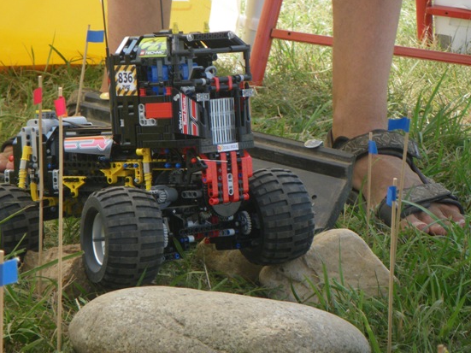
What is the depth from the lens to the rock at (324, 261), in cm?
243.0
